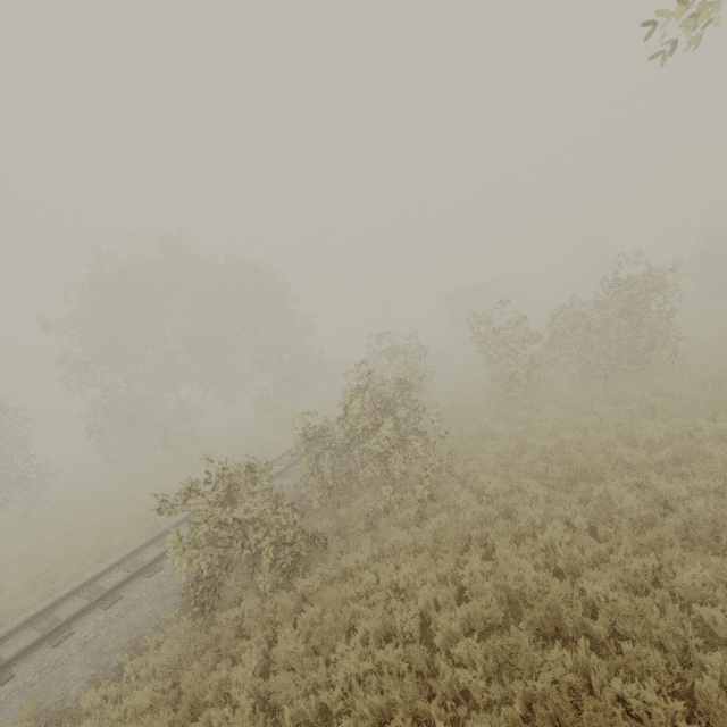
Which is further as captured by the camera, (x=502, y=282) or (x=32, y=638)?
(x=502, y=282)

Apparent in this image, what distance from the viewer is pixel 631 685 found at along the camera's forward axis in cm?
413

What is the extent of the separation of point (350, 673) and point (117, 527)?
13499mm

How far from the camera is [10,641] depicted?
347 inches

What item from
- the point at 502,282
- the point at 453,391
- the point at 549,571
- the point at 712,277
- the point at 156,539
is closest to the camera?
the point at 549,571

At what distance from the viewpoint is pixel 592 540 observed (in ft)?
22.3

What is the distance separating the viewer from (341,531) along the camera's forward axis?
10148mm

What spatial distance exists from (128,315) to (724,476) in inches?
1019

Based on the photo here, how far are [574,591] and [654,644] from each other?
1.07 meters

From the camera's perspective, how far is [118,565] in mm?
10828

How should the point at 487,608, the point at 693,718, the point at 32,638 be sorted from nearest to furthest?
the point at 693,718
the point at 487,608
the point at 32,638

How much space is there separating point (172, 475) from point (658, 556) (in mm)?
21650

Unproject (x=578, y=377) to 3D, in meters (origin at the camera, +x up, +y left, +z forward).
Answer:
(-0.58, -8.73, 14.73)

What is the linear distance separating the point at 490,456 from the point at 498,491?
215 cm

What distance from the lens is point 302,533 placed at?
8.22 metres

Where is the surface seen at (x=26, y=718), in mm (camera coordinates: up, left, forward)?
(-6161, 5845, 6309)

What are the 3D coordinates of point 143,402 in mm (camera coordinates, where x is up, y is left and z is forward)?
(-2353, 13199, 21828)

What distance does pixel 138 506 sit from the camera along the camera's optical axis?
661 inches

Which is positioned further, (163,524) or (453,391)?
(453,391)

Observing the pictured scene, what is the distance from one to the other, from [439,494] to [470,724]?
19.0 feet

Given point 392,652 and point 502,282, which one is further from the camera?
point 502,282

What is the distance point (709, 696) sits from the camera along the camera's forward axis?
4180 millimetres
